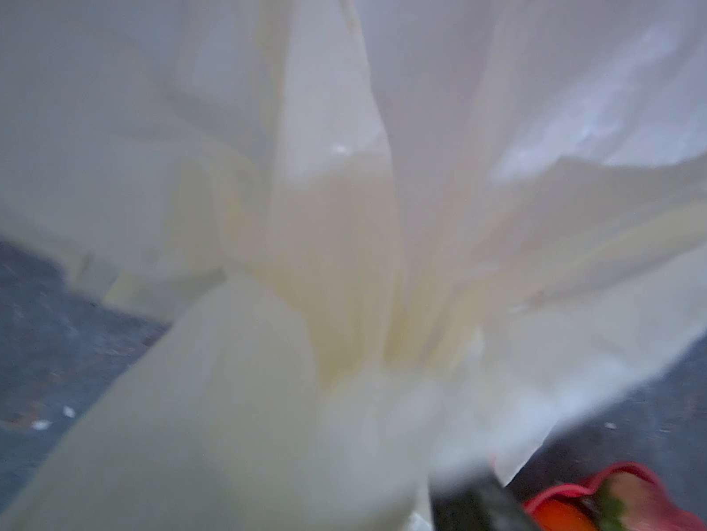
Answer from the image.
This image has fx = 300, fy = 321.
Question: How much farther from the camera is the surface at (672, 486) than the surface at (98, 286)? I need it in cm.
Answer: roughly 12.2 cm

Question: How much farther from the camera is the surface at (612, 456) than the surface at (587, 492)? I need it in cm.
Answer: roughly 6.7 cm

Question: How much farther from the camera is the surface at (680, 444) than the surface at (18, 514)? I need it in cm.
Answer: roughly 14.9 cm

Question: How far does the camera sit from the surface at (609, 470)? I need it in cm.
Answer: roughly 23.7 cm

